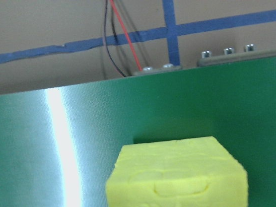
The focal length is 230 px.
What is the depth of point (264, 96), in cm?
14.8
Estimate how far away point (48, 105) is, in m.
0.167
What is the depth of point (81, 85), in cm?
16.1
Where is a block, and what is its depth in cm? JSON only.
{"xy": [176, 194], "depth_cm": 10.6}
